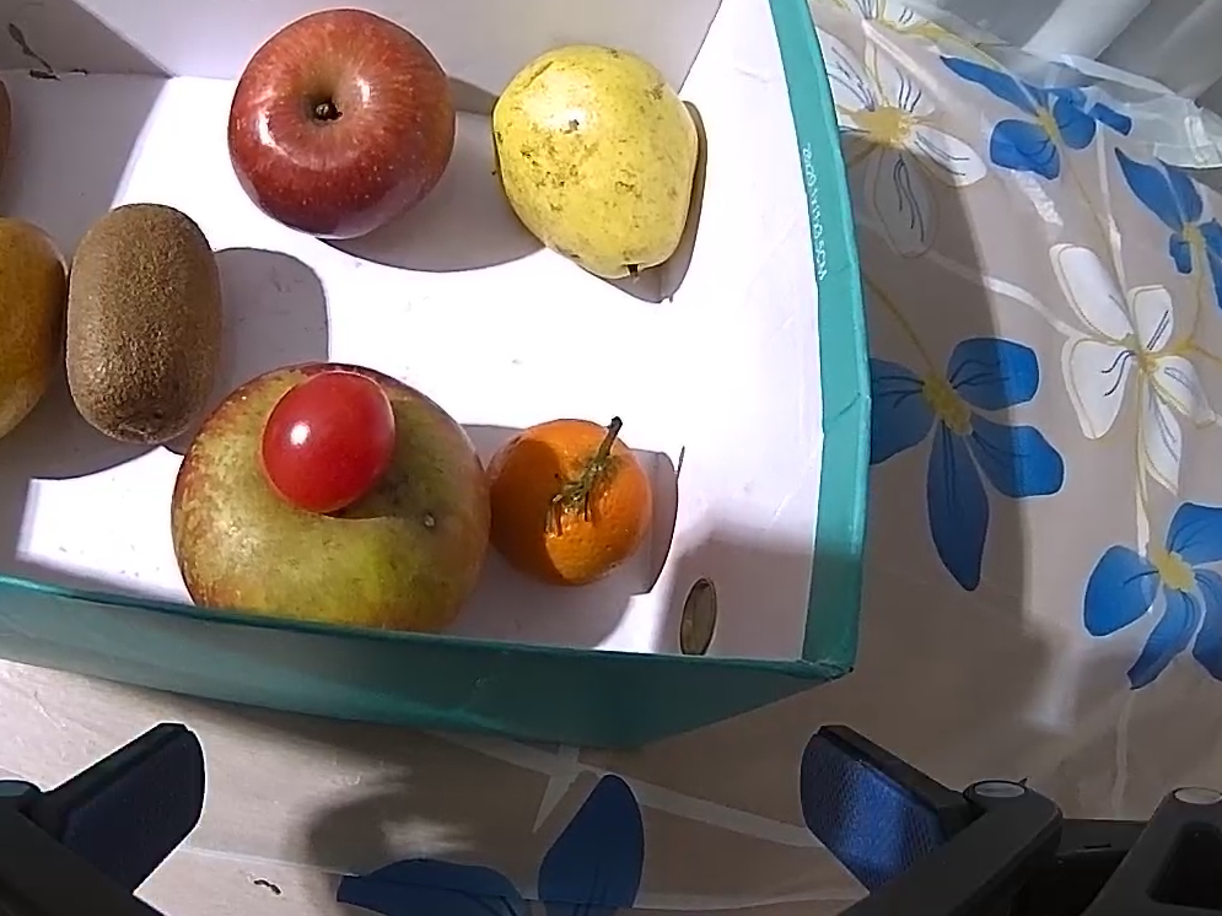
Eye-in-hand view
(1) How far off is the cherry tomato located at column 328, row 441 from whoever took this picture in millimeters?
Solution: 168 millimetres from the camera.
(2) What's the distance between the green-red apple located at column 330, row 537 and the red apple located at column 343, row 122 in millimeters?
Solution: roughly 120 millimetres
(3) For the log: distance between the cherry tomato located at column 328, row 441 and the flower-print tablecloth located at column 1102, row 426 in millimeters?
Solution: My estimate is 295 millimetres.
(4) Can you tell me whether the mandarin located at column 568, row 502 or the green-red apple located at column 330, row 537 is closer to the camera?
Solution: That would be the green-red apple.
(5) So how far is the yellow pear located at column 595, row 159 from the coin located at column 699, row 613 in millimeters?
Solution: Roughly 122 millimetres in a straight line.
(6) Need the closer of the flower-print tablecloth located at column 1102, row 426 and the teal box located at column 838, row 328 to the camera.
Solution: That's the teal box.
(7) Grasp planning: width of the cherry tomato located at column 328, row 441 in millimeters?
Solution: About 26 millimetres across.
